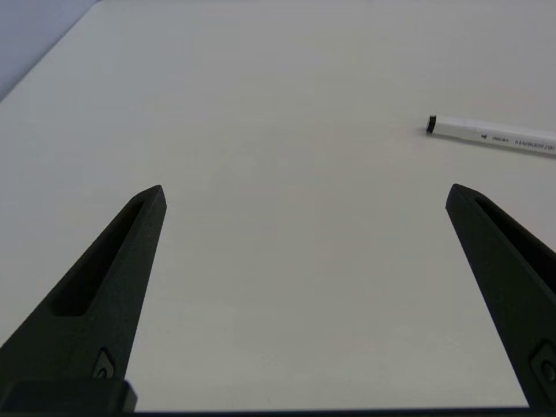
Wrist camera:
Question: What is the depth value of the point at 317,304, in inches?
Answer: about 8.4 in

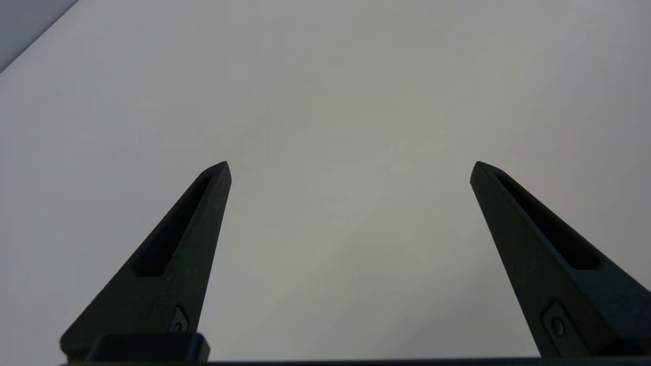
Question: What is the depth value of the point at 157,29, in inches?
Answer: about 13.7 in

